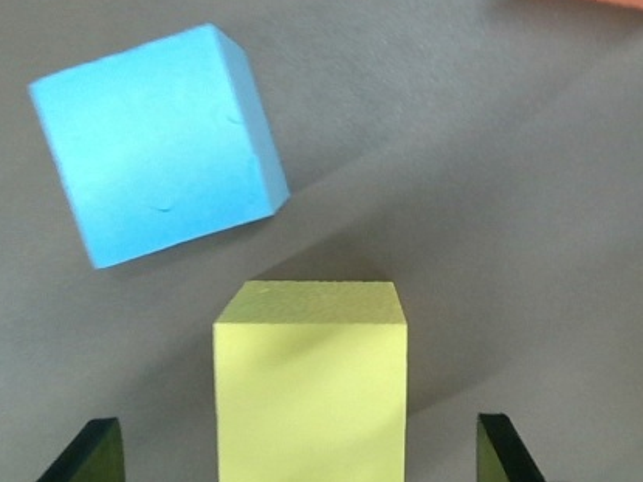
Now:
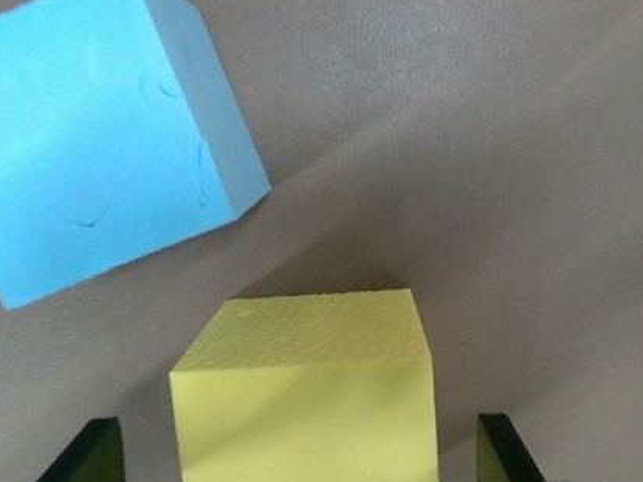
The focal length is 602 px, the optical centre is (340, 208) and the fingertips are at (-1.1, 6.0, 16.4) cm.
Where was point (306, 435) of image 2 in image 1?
[310, 377]
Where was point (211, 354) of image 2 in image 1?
[243, 313]
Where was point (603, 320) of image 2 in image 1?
[542, 316]
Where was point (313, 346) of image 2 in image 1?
[320, 313]
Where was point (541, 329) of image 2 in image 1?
[494, 320]
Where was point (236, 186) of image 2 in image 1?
[273, 190]
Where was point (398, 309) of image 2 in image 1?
[383, 294]
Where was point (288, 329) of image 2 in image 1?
[299, 302]
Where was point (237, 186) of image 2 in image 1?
[274, 190]
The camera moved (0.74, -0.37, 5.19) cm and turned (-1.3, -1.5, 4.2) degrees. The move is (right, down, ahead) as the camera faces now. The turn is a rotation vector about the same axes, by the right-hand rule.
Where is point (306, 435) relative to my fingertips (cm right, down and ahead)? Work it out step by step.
Same point in image 1: (310, 377)
Lens distortion: small
With the camera's turn undone = (310, 377) rotated by (1.3, 1.5, -4.2) degrees = (338, 363)
Shift in y = 363 - 435 = -72 px
Pixels from centre = 363 - 208 = 155 px
Depth = (focal length * move down - pixels from centre * move ahead) / shift = (602 * (-0.37) - 155 * 5.19) / (-72) = (-222.74 - 804.45) / (-72) = -1027.19 / (-72) = 14.3 cm
Right of the camera = (x - centre x) * depth / focal length = (306 - 340) * 14.3 / 602 = -0.8 cm
Down from the camera = (y - centre y) * depth / focal length = (435 - 208) * 14.3 / 602 = 5.4 cm
From the fingertips = (right, down, depth) - fingertips = (-0.8, 5.4, 14.3) - (-1.1, 6.0, 16.4) = (0.3, -0.6, -2.1) cm
Would closing now pinch that exact spot? yes
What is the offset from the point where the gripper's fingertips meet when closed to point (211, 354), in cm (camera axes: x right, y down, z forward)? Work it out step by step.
Same point in image 1: (243, 313)
Lens distortion: small
With the camera's turn undone = (243, 313) rotated by (1.3, 1.5, -4.2) degrees = (267, 305)
Shift in x = 267 - 211 = 56 px
Pixels from centre = 267 - 340 = -73 px
Depth = (focal length * move right - pixels from centre * move ahead) / shift = (602 * 0.74 - (-73) * 5.19) / 56 = (445.48 - (-378.87)) / 56 = 824.35 / 56 = 14.7 cm
Right of the camera = (x - centre x) * depth / focal length = (211 - 340) * 14.7 / 602 = -3.1 cm
Down from the camera = (y - centre y) * depth / focal length = (354 - 208) * 14.7 / 602 = 3.6 cm
From the fingertips = (right, down, depth) - fingertips = (-3.1, 3.6, 14.7) - (-1.1, 6.0, 16.4) = (-2.0, -2.4, -1.7) cm
Would closing now pinch that exact spot? no
